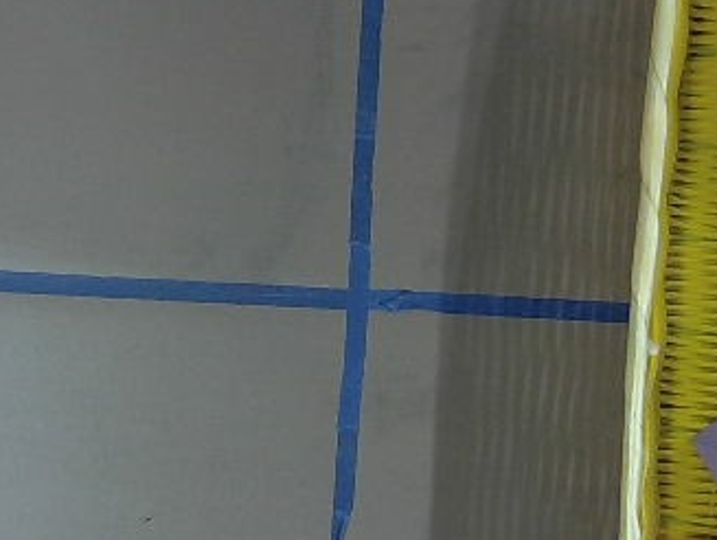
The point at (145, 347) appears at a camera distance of 471 mm.
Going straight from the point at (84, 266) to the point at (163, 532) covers 131 mm.
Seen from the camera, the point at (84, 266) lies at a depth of 466 mm.
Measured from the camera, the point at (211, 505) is 477 mm away.
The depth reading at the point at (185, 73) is 468 mm.
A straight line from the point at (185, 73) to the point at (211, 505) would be 204 mm long.
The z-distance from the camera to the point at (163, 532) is 476 mm.
